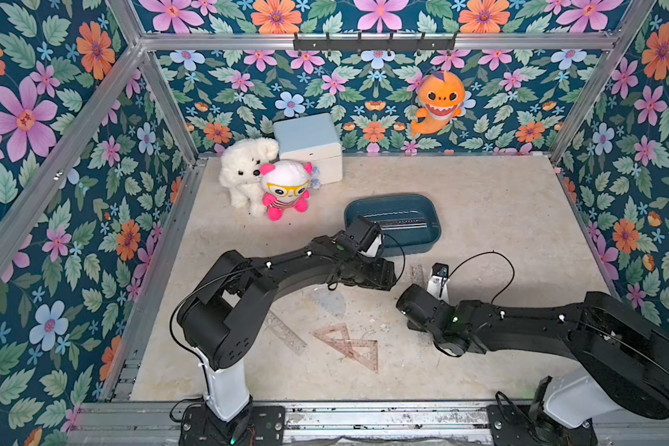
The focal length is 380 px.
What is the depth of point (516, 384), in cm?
80.6
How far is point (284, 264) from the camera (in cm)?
57.0
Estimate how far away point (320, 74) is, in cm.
104.6
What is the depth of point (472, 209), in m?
1.099
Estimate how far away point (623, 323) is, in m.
0.468
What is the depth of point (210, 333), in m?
0.481
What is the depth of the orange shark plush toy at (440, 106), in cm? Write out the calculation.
True size ≈ 10.8 cm
Opposite edges: (420, 102), (461, 109)
Apparent size = sqrt((461 - 420)^2 + (109 - 102)^2) = 42 px
Distance = focal length * true size / apparent size = 380 * 10.8 / 42 = 97.7 cm
